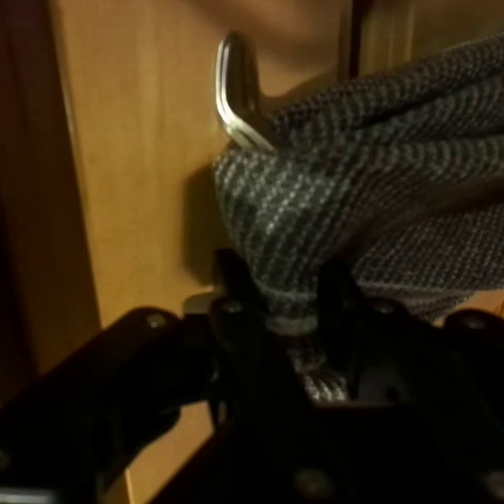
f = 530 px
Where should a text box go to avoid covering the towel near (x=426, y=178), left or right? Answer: Left.
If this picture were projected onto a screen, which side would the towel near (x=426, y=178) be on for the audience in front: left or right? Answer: Right.
